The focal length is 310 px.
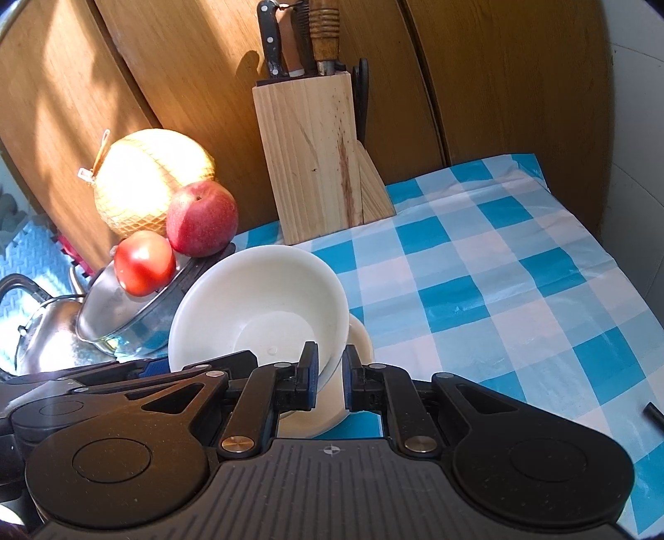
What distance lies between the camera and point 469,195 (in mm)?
380

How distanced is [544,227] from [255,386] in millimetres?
352

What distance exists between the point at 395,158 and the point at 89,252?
2.167ft

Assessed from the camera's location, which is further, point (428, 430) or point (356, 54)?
point (356, 54)

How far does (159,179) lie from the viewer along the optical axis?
0.305 metres

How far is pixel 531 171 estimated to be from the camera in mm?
386

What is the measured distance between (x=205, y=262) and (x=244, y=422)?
312 mm

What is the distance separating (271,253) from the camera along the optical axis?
0.597ft

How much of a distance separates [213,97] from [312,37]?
0.174 m

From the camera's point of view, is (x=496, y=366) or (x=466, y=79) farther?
(x=466, y=79)

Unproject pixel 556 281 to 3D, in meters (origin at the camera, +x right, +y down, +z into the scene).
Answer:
(0.215, 0.000, 0.240)

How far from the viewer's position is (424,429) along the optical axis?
61mm

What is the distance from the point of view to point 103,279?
365 millimetres

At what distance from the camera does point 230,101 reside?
14.16 inches

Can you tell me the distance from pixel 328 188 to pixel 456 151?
0.213m

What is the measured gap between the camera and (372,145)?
1.367ft

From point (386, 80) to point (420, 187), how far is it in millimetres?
164

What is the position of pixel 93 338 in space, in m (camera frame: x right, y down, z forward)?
(-0.298, 0.071, 0.300)

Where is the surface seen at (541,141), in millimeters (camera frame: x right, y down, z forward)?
(348, -231, 389)

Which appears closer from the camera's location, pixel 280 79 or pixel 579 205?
pixel 280 79

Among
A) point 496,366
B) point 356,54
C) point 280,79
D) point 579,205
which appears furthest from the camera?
point 579,205

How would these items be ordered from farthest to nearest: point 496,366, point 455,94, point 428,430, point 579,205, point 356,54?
point 579,205 > point 455,94 > point 356,54 > point 496,366 > point 428,430

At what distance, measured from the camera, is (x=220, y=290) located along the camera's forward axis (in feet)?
0.607
